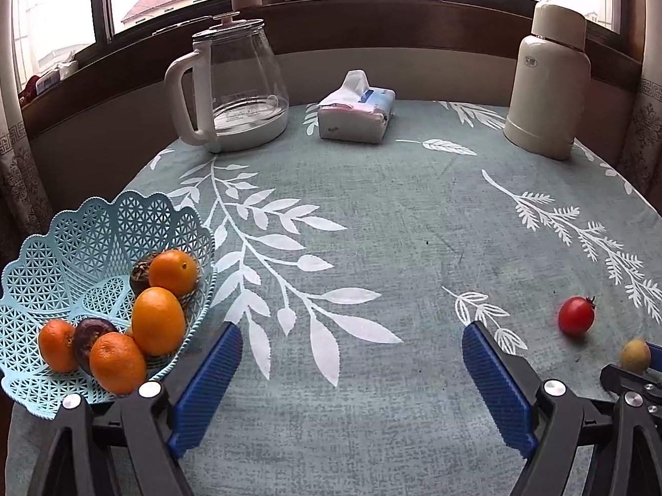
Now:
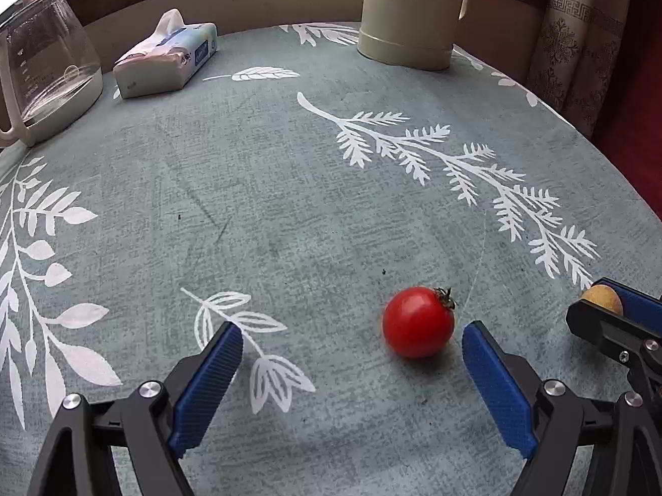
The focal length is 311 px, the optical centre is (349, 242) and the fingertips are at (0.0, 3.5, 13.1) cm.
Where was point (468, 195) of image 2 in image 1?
[592, 255]
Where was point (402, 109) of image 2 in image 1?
[549, 192]
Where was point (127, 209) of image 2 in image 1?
[377, 229]
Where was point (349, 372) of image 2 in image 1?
[542, 340]
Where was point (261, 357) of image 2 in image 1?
[499, 329]
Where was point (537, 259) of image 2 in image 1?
[629, 296]
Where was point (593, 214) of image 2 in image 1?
out of view
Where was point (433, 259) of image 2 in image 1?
[577, 288]
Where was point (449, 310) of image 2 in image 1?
[592, 311]
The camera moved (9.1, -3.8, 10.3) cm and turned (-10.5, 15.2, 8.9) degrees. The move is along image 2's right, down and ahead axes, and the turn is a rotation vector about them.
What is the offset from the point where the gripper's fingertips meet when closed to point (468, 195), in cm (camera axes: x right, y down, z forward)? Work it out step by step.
In image 1: (592, 255)
Lens distortion: too large to triangulate
Estimated depth ~ 18.5 cm
Right of the camera ~ 7.5 cm
Down from the camera ~ -3.0 cm
From the fingertips = (right, down, depth) - fingertips = (7.5, -3.0, 18.5) - (0.0, 3.5, 13.1) = (7.5, -6.5, 5.4) cm
Between the fingers? no
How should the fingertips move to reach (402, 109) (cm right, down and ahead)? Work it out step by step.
In image 1: (549, 192)
Lens distortion: too large to triangulate
Estimated depth ~ 24.4 cm
Right of the camera ~ 4.5 cm
Down from the camera ~ -11.3 cm
From the fingertips = (right, down, depth) - fingertips = (4.5, -11.3, 24.4) - (0.0, 3.5, 13.1) = (4.5, -14.8, 11.3) cm
Between the fingers? no
